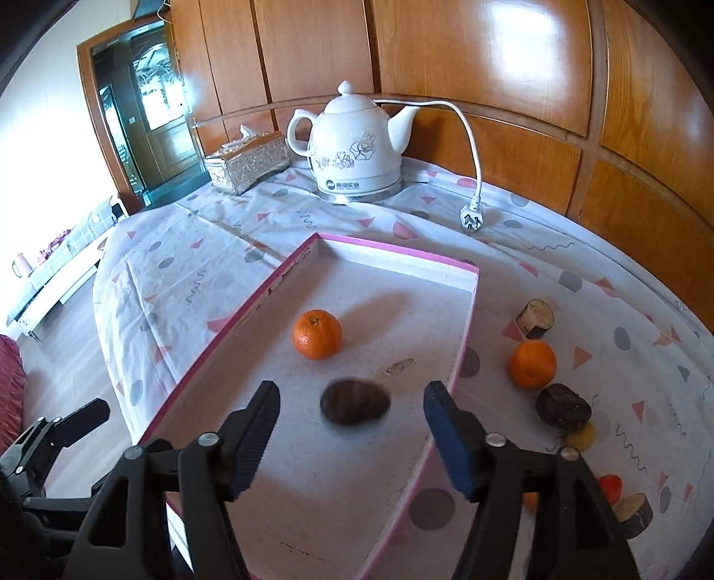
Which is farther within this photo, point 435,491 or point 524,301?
point 524,301

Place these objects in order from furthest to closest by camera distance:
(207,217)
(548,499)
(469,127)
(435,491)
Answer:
(207,217) → (469,127) → (435,491) → (548,499)

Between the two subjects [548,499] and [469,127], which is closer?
[548,499]

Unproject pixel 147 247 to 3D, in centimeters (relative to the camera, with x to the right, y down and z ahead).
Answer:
(-41.2, -12.9, 43.6)

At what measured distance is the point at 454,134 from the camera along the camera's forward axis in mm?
365

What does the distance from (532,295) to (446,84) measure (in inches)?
13.92

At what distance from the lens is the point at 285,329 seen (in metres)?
0.252

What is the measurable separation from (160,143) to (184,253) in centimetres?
407.6

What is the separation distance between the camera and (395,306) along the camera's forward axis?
25.6 cm

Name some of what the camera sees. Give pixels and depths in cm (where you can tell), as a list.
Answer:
- dark brown round fruit (355, 400): 17.9 cm
- pink-rimmed tray (464, 330): 20.8 cm
- orange (317, 333): 20.4 cm
- small yellow fruit (580, 437)

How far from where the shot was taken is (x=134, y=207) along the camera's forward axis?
1641mm

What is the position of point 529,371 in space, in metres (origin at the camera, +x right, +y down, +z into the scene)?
(0.137, 0.046, 0.175)

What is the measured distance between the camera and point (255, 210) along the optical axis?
1.459 ft

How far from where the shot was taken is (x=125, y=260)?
0.423 m

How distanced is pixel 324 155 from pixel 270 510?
435mm

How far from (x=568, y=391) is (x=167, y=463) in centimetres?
25.1

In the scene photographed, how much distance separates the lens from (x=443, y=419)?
90mm

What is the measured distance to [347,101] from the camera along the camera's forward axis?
1.073ft
